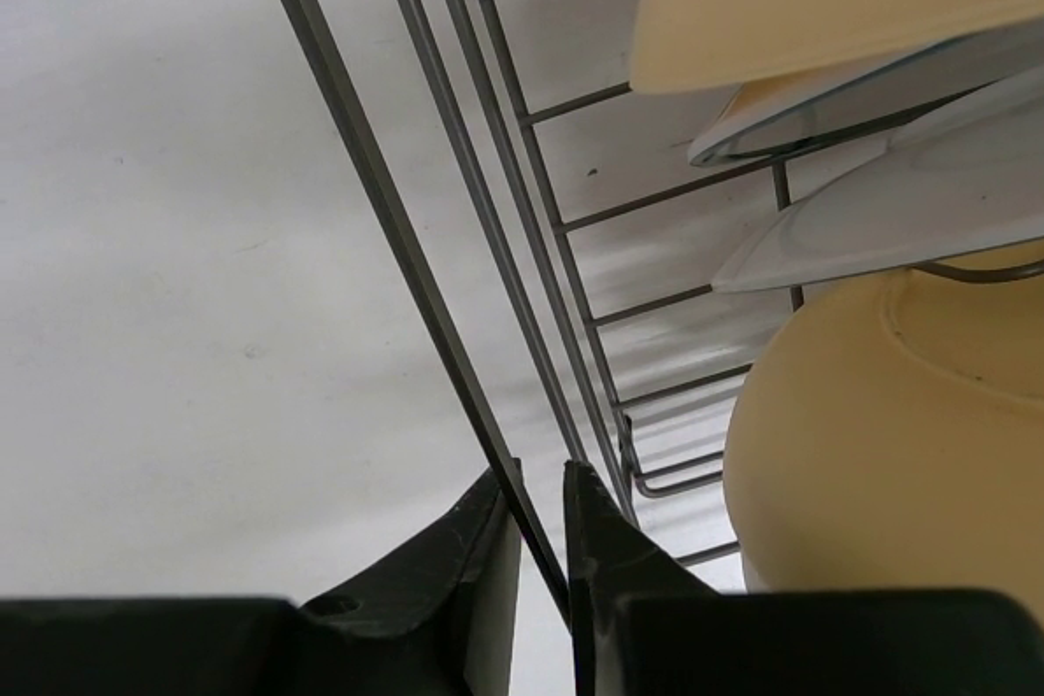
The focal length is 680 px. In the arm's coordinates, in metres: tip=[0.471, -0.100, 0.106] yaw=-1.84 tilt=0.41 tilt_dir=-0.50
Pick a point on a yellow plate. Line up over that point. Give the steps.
Yellow plate: at (930, 425)
Going straight down, the gripper lands at: (520, 342)
Error right in the image ≈ 0.057 m
Error up in the image ≈ 0.034 m (measured in the arm's xy plane; from this camera angle, the point appears below the landing spot)
Image right, in the arm's axes = (cos(yaw), sin(yaw)) = (cos(-1.84), sin(-1.84)) = (-0.266, -0.964)
Image up, in the arm's axes = (-sin(yaw), cos(yaw)) = (0.964, -0.266)
Move = error right × image right + error up × image up = 0.057 × (-0.266, -0.964) + 0.034 × (0.964, -0.266) = (0.018, -0.064) m
New position = tip + move = (0.471, -0.100) + (0.018, -0.064) = (0.489, -0.164) m
Distance to move = √(0.018² + (-0.064)²) = 0.066 m
Lined up already (within 0.02 m)? 0.066 ≥ 0.02, so no
